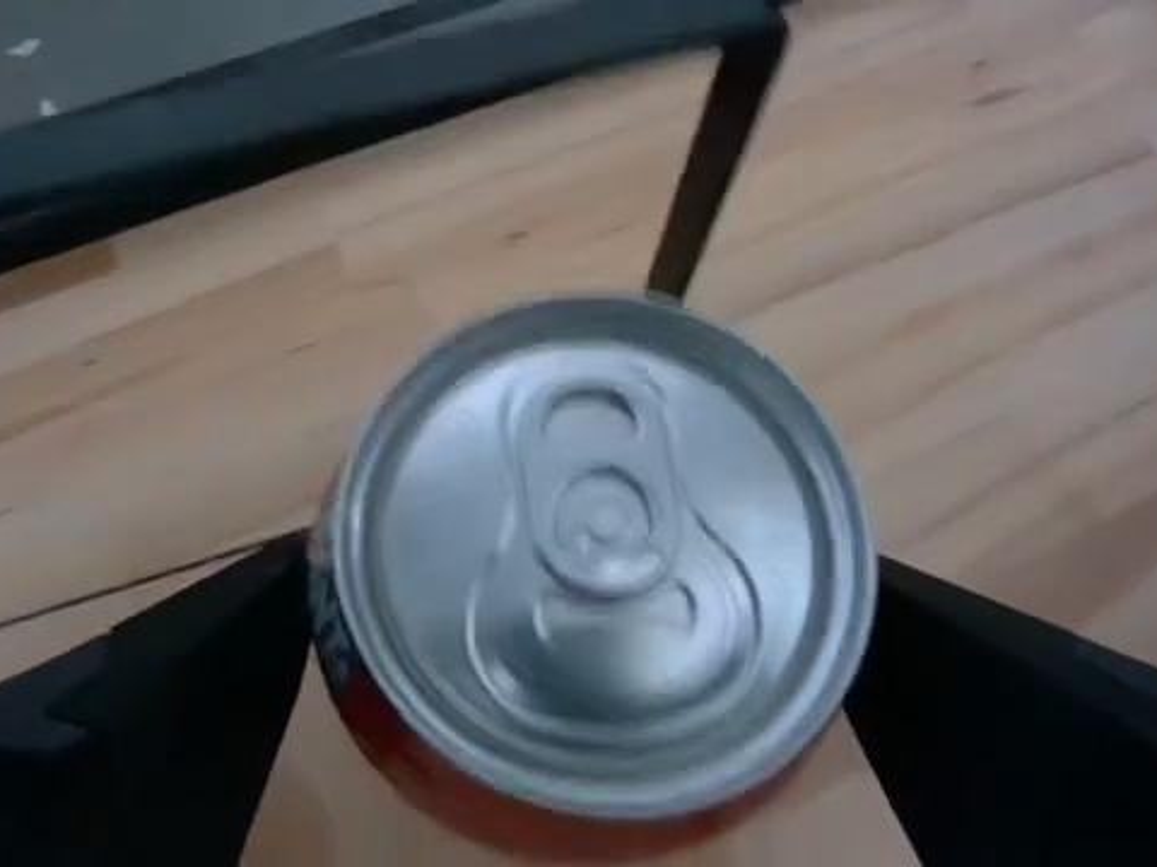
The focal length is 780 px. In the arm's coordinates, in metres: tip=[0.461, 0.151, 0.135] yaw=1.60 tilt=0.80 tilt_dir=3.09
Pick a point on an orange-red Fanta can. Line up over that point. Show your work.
Orange-red Fanta can: pixel (603, 543)
Spot straight below the gripper: (572, 577)
Offset right in the image ≈ -0.002 m
Offset up in the image ≈ -0.005 m (as if seen from straight overhead; perspective puts the point's pixel above the landing spot)
Image right, in the arm's axes = (cos(yaw), sin(yaw)) = (cos(1.60), sin(1.60)) = (-0.029, 1.000)
Image up, in the arm's axes = (-sin(yaw), cos(yaw)) = (-1.000, -0.029)
Move = offset right * image right + offset up * image up = -0.002 * (-0.029, 1.000) + (-0.005) * (-1.000, -0.029) = (0.005, -0.002) m
Target = tip + move = (0.461, 0.151) + (0.005, -0.002) = (0.466, 0.149) m
Length of the move = sqrt(0.005^2 + (-0.002)^2) = 0.005 m
Lined up before moving (within 0.02 m)? 0.005 < 0.02, so yes
